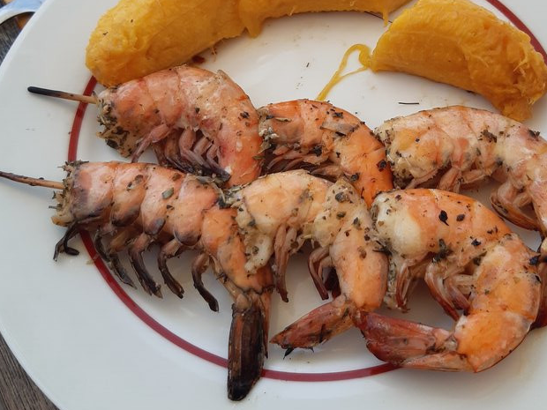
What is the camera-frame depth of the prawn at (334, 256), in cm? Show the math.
Edge pixels: (271, 173), (326, 341)
True size across the view ≈ 6.0 cm
Size in pixels = √((326 − 271)² + (341 − 173)²) = 177 px
Focal length ≈ 680 px
Distance = focal length × true size / size in pixels = 680 × 6.0 / 177 = 23.1 cm
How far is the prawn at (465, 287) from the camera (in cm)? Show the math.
Edge pixels: (449, 192), (449, 370)
True size across the view ≈ 5.8 cm
Size in pixels = 370 − 192 = 178 px
Distance = focal length × true size / size in pixels = 680 × 5.8 / 178 = 22.2 cm
